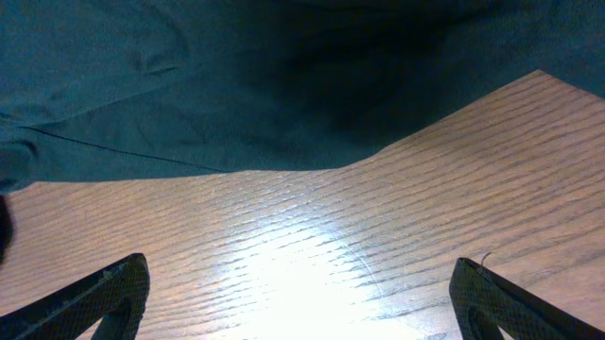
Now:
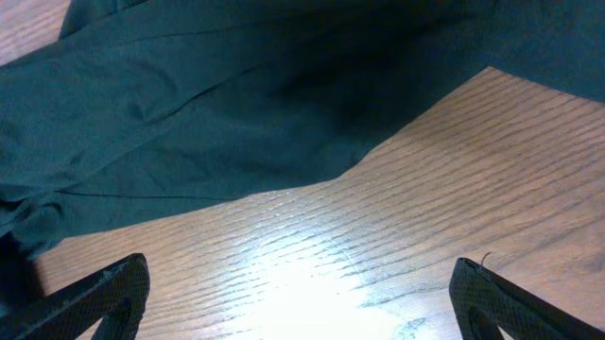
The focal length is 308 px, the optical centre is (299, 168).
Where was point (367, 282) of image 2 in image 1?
[385, 293]
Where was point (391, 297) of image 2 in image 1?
[411, 310]
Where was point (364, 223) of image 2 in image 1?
[385, 229]
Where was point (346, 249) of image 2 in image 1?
[364, 257]
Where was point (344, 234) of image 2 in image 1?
[362, 241]
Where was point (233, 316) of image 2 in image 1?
[238, 323]
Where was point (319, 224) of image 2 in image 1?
[335, 229]
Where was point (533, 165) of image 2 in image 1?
[578, 173]
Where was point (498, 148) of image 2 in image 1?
[539, 153]
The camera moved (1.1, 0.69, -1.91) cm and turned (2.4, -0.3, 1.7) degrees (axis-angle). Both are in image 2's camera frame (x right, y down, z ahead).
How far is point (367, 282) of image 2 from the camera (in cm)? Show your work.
Match in image 1: (385, 293)
Lens distortion: small
With the camera's turn undone = (385, 293) rotated by (-2.4, 0.3, -1.7) degrees = (392, 306)
Parallax in x = 392 - 367 = 25 px
Pixels from centre = 392 - 299 = 93 px
Depth = (focal length * move right - pixels from centre * move ahead) / parallax = (308 * 1.1 - 93 * (-1.91)) / 25 = (338.8 - (-177.63)) / 25 = 516.43 / 25 = 20.7 cm
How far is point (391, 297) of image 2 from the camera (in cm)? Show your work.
Match in image 1: (411, 310)
Lens distortion: small
With the camera's turn undone = (411, 310) rotated by (-2.4, 0.3, -1.7) degrees = (420, 323)
Parallax in x = 420 - 391 = 29 px
Pixels from centre = 420 - 299 = 121 px
Depth = (focal length * move right - pixels from centre * move ahead) / parallax = (308 * 1.1 - 121 * (-1.91)) / 29 = (338.8 - (-231.11)) / 29 = 569.91 / 29 = 19.7 cm
